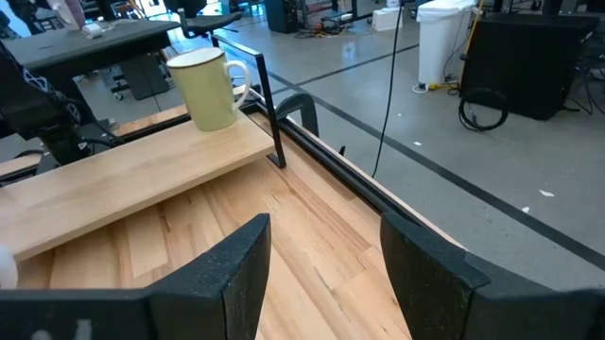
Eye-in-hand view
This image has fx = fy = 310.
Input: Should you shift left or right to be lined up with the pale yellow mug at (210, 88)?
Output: Left
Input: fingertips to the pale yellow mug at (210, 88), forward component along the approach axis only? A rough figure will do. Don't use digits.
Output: Forty centimetres
